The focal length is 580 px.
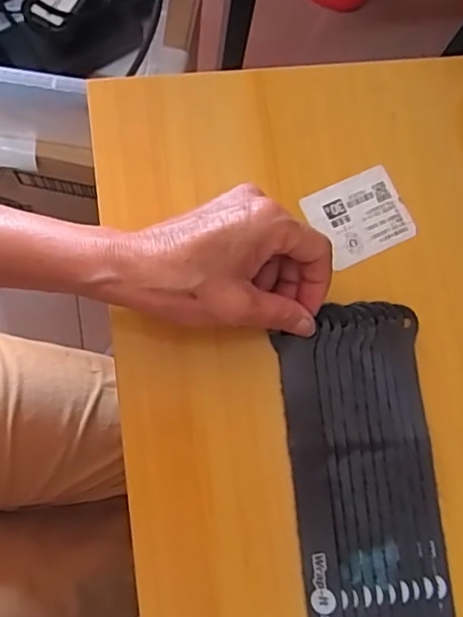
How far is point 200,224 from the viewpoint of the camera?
11.19 inches

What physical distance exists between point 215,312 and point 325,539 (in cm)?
13.8

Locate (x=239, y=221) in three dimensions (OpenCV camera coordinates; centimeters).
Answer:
(0.4, -4.2, 28.1)

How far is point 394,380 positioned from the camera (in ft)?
1.078

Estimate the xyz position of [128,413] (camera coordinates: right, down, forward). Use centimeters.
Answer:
(-5.7, 5.7, 31.3)

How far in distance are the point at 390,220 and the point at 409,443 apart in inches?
5.24

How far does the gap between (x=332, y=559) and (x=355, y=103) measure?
26.9 centimetres

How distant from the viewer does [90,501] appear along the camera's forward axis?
0.533m

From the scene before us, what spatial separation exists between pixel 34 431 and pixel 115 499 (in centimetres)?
15.1

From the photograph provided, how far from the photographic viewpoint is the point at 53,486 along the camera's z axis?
441 mm

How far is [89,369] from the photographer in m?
0.443

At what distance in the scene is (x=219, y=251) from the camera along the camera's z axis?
279 mm

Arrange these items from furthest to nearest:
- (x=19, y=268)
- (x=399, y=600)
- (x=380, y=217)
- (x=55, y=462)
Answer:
1. (x=55, y=462)
2. (x=380, y=217)
3. (x=399, y=600)
4. (x=19, y=268)

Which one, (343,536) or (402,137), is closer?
(343,536)

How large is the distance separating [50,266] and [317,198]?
0.540 feet

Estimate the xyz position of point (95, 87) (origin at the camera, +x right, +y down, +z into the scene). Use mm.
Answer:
(-83, -135, 357)

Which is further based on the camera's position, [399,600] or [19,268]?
[399,600]

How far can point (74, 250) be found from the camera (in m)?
0.272

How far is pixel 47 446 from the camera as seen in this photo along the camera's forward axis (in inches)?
16.79

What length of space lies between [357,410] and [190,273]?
12.5 cm

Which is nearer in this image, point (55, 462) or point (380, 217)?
point (380, 217)

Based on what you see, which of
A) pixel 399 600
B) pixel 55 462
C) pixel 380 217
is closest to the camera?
pixel 399 600

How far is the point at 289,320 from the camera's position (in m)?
0.313
